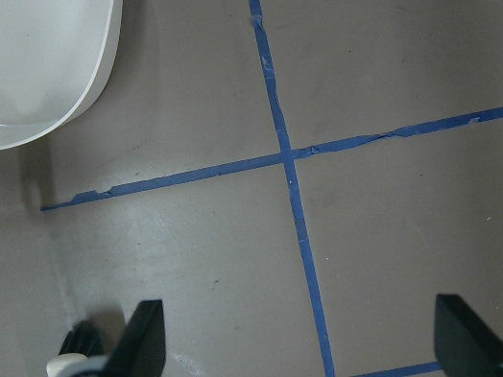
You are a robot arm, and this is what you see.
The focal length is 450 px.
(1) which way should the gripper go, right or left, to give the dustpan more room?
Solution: right
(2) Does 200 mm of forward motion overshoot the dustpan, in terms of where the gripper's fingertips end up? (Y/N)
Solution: N
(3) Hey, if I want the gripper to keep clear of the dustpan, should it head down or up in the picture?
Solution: down
